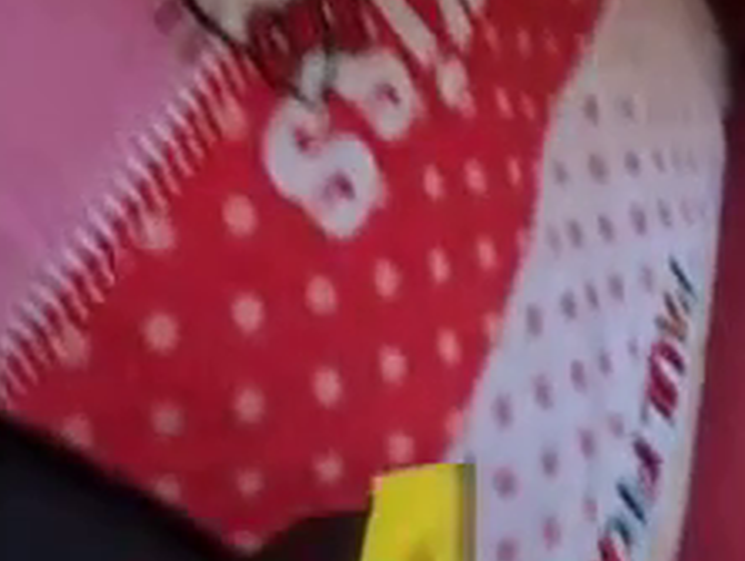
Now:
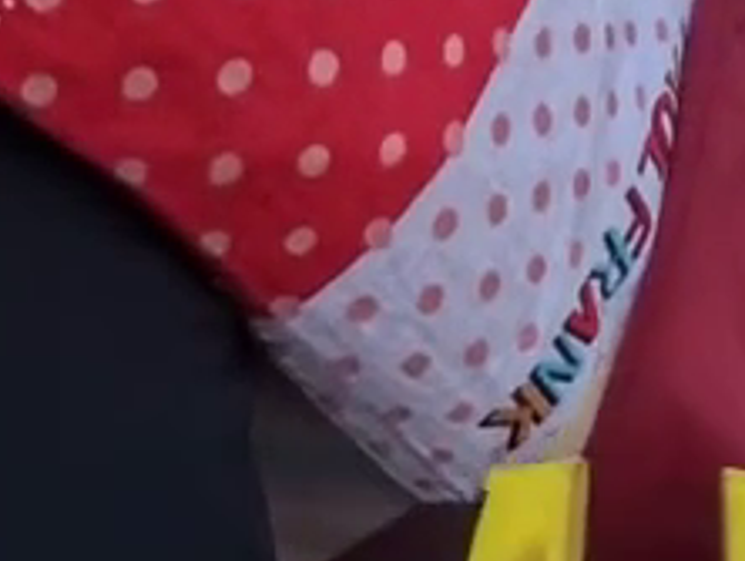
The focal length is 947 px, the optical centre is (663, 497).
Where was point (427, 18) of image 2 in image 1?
[422, 320]
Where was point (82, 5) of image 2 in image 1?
[107, 356]
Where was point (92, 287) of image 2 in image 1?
out of view
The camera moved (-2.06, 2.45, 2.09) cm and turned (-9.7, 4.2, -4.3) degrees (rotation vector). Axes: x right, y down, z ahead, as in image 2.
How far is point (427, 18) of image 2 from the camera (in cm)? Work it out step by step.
Same point in image 1: (422, 320)
Lens distortion: too large to triangulate
Estimated depth ≈ 21.7 cm
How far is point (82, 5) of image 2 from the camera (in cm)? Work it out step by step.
Same point in image 1: (107, 356)
Lens distortion: too large to triangulate
Estimated depth ≈ 15.5 cm
